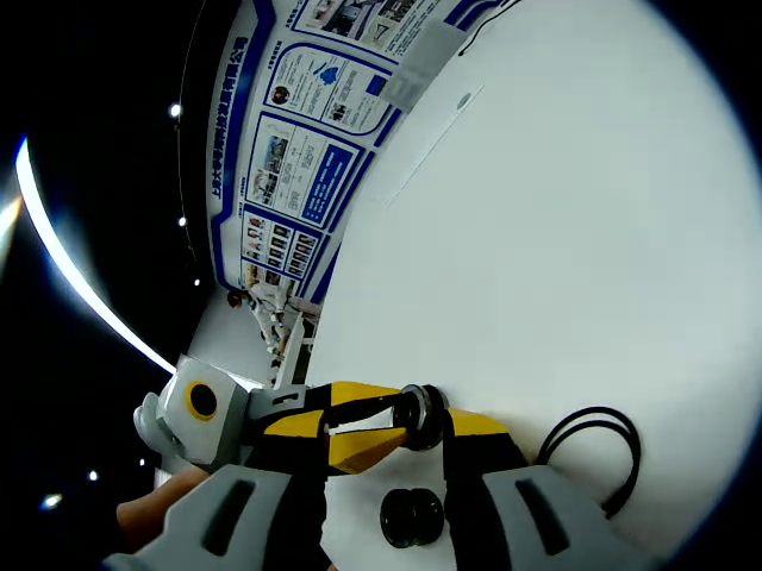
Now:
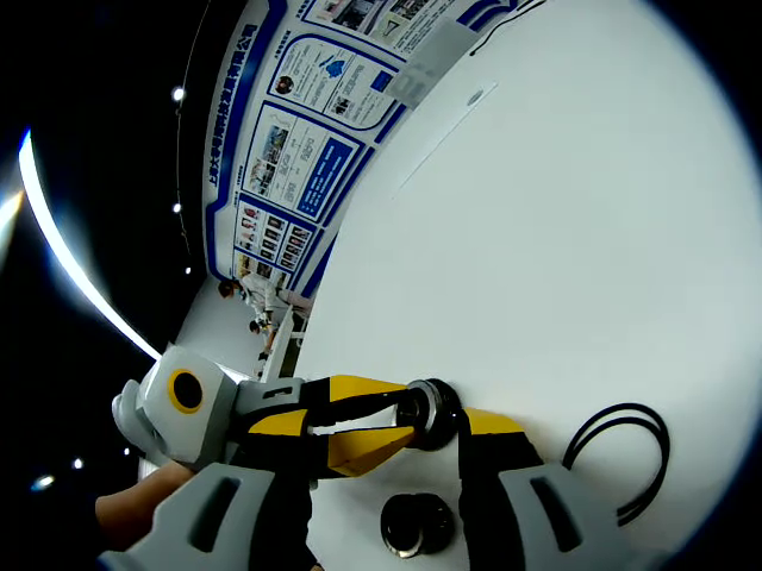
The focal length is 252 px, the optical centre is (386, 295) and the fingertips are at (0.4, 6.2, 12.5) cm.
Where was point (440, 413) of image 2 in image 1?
[429, 415]
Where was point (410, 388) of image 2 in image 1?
[403, 392]
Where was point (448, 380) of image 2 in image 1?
[436, 384]
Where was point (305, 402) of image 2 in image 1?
[310, 407]
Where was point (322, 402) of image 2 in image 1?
[326, 406]
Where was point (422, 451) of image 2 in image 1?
[413, 450]
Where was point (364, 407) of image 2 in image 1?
[365, 409]
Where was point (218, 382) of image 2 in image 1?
[231, 391]
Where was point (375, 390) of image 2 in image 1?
[372, 395]
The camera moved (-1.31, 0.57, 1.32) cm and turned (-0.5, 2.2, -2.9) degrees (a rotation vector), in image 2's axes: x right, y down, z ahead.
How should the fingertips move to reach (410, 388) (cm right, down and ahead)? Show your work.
Same point in image 1: (403, 392)
Lens distortion: small
Without the rotation = (403, 392) rotated by (0.5, -2.2, 2.9) degrees = (388, 390)
Parallax in x = 388 - 410 = -22 px
Pixels from centre = 388 - 386 = 2 px
Depth = (focal length * move right - pixels from centre * move ahead) / parallax = (252 * (-1.31) - 2 * 1.32) / (-22) = (-330.12 - 2.64) / (-22) = -332.76 / (-22) = 15.1 cm
Right of the camera: about 1.5 cm
Down from the camera: about 5.9 cm
From the fingertips = (right, down, depth) - fingertips = (1.5, 5.9, 15.1) - (0.4, 6.2, 12.5) = (1.1, -0.3, 2.6) cm
Would the fingertips close on that exact spot? no
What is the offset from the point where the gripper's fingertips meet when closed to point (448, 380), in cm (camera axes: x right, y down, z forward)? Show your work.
Same point in image 1: (436, 384)
Lens distortion: small
Without the rotation = (436, 384) rotated by (0.5, -2.2, 2.9) degrees = (421, 383)
Parallax in x = 421 - 448 = -27 px
Pixels from centre = 421 - 386 = 35 px
Depth = (focal length * move right - pixels from centre * move ahead) / parallax = (252 * (-1.31) - 35 * 1.32) / (-27) = (-330.12 - 46.2) / (-27) = -376.32 / (-27) = 13.9 cm
Right of the camera: about 3.7 cm
Down from the camera: about 5.0 cm
From the fingertips = (right, down, depth) - fingertips = (3.7, 5.0, 13.9) - (0.4, 6.2, 12.5) = (3.3, -1.2, 1.4) cm
Would the fingertips close on that exact spot? maybe
